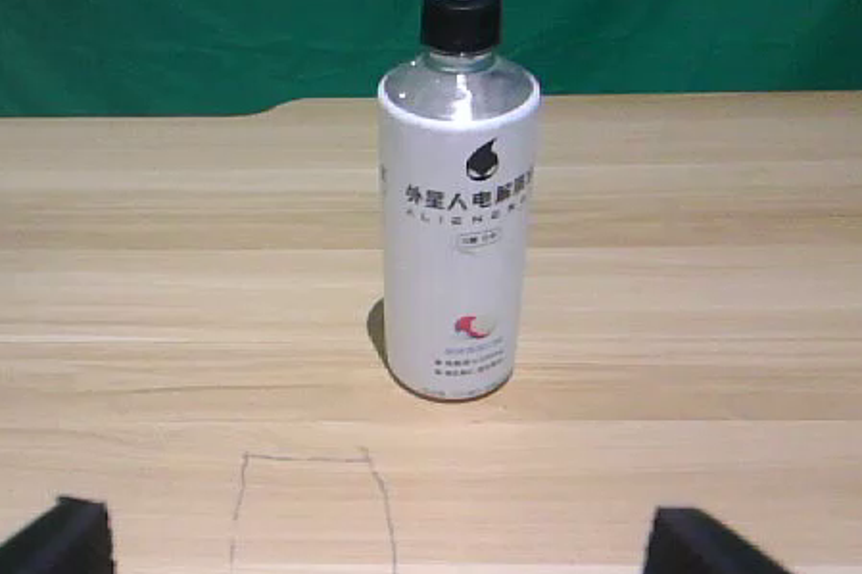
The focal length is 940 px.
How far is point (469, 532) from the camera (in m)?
0.40
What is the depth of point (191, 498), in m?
0.42
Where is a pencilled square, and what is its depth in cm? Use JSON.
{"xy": [311, 523], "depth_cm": 40.8}
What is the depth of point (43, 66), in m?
0.99
